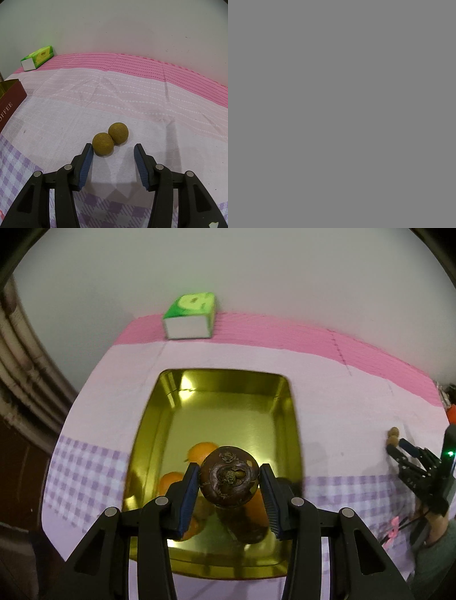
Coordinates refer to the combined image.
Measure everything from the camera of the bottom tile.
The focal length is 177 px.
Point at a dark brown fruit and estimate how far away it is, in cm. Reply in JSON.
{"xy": [229, 476], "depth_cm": 10.2}
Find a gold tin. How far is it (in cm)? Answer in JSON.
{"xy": [295, 428], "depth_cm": 18.2}
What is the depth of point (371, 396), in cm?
27.3
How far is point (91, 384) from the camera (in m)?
0.275
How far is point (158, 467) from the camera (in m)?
0.200
